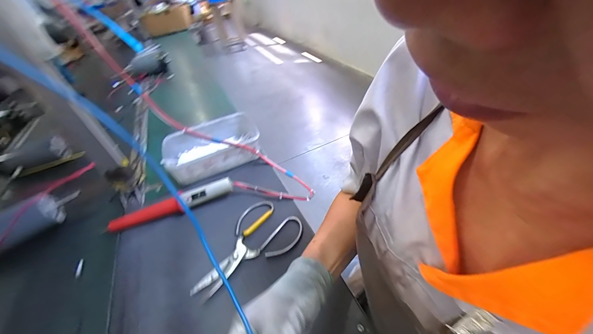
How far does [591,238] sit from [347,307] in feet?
0.979

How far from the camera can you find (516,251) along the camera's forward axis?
14.4cm

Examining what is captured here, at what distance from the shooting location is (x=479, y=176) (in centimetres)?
16.0

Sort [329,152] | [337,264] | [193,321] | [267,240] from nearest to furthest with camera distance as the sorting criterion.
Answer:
[337,264], [193,321], [267,240], [329,152]

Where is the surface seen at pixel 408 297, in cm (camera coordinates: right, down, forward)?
(9.2, 10.7, 20.6)

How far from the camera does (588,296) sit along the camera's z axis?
0.339 feet

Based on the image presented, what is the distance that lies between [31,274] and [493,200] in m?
0.789

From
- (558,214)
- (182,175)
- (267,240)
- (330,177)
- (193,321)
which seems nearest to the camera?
(558,214)

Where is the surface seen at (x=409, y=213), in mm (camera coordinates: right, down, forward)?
(94, 39, 209)

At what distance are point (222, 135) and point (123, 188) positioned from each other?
26.1 cm

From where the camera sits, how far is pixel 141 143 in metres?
0.776

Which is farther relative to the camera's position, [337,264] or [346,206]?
[346,206]

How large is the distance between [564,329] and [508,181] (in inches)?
2.79

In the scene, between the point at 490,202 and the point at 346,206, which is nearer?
the point at 490,202

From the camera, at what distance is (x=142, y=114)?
92.5 centimetres

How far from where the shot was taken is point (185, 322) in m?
0.362

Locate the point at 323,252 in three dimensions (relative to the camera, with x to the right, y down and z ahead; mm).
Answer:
(34, 105, 309)

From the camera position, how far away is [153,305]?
0.388m

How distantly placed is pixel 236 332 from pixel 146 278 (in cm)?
28.7

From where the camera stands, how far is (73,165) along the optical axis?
30.23 inches

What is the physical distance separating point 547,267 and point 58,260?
0.771 m

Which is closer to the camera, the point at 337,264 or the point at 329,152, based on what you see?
the point at 337,264

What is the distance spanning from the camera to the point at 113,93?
1.253m
